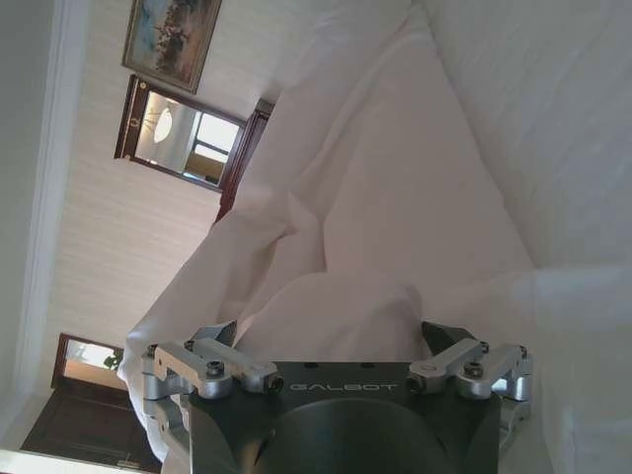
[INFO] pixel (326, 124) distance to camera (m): 0.59
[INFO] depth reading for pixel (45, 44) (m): 2.85
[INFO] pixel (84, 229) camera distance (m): 3.71
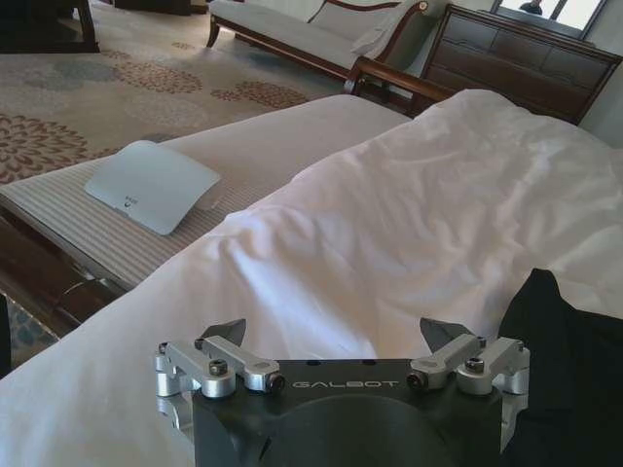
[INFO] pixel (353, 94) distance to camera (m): 1.68
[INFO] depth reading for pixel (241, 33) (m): 3.12
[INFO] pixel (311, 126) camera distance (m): 1.18
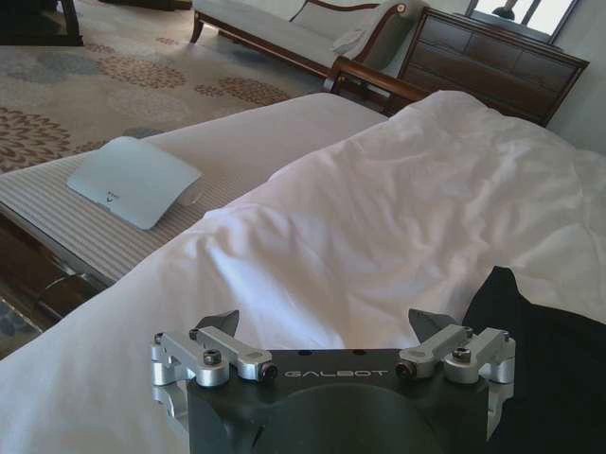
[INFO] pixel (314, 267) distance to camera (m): 0.38
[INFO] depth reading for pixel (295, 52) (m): 2.92
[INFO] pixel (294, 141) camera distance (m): 1.09
